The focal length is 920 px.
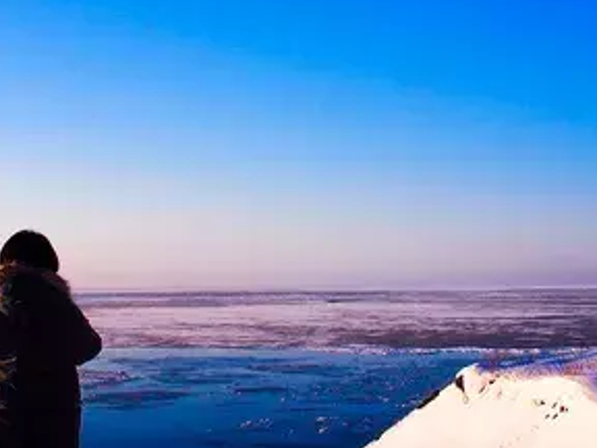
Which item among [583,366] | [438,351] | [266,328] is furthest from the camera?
[266,328]

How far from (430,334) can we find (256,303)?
4302 centimetres

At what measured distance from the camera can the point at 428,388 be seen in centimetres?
2313

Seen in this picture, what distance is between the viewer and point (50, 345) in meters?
4.46

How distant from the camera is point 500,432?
1289 cm

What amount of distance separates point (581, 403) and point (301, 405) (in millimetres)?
9493

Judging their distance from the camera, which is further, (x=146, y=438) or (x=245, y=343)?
(x=245, y=343)

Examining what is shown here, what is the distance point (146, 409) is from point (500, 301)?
62358 millimetres

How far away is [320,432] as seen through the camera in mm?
17879

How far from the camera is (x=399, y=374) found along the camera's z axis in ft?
84.4

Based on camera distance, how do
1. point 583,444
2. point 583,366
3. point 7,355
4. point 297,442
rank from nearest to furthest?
point 7,355 < point 583,444 < point 583,366 < point 297,442

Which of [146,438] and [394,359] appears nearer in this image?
[146,438]

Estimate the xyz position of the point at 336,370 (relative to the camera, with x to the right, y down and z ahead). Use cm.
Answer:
(106, 409, 2683)

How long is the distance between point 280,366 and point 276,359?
171 cm

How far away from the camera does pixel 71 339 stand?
177 inches

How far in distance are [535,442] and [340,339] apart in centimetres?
2538

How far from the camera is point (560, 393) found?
12670mm

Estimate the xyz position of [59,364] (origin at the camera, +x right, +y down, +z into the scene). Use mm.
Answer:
(-1158, 669, 4496)

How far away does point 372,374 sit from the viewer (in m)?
25.7

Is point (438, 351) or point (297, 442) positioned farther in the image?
point (438, 351)

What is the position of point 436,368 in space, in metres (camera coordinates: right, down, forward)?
(3.91, 4.06, 27.16)

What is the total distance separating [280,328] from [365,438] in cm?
2684

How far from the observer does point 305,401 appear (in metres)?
21.3
